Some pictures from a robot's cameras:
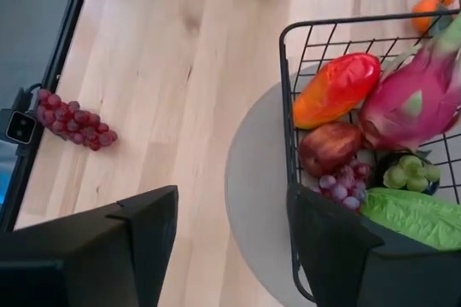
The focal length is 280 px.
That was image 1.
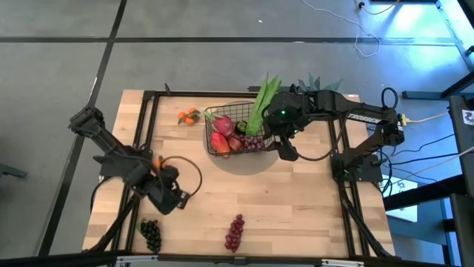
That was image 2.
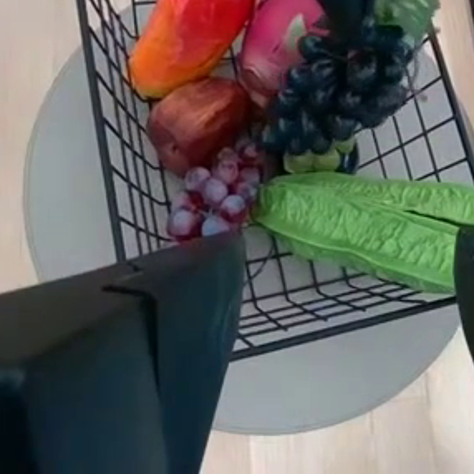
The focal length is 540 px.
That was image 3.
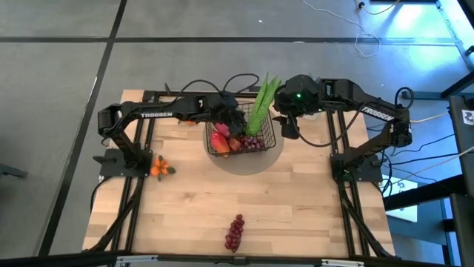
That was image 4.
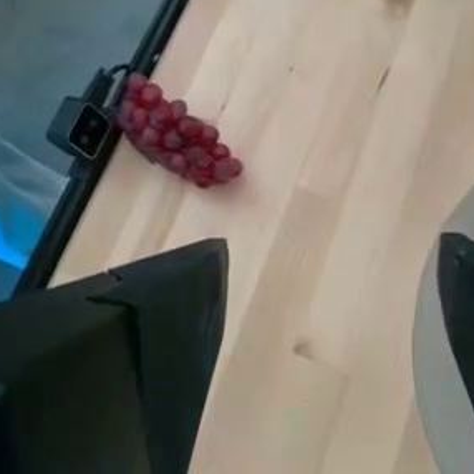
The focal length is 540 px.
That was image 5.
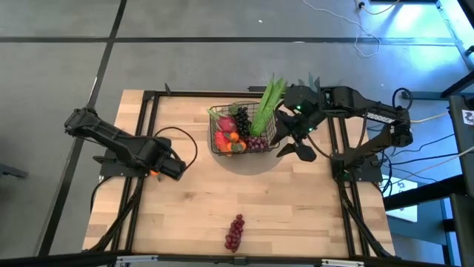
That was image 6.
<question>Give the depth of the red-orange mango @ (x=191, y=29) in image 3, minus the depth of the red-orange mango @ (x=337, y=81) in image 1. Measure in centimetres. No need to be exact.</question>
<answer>6 centimeters</answer>
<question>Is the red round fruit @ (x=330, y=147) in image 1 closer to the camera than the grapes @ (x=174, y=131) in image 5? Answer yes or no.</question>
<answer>yes</answer>
